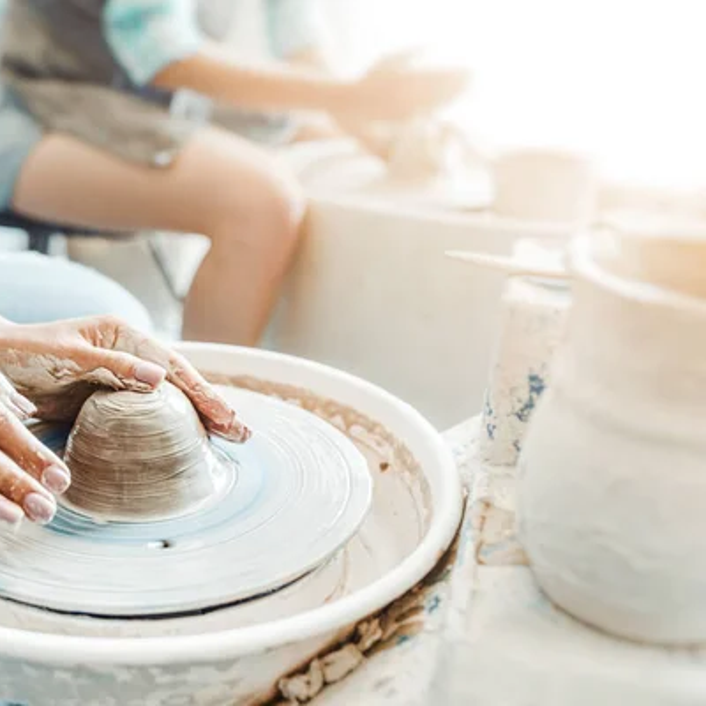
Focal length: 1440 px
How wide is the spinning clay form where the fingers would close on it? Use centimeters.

10.3

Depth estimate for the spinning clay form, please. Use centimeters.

92.5

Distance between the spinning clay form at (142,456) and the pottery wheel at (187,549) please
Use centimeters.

6.7

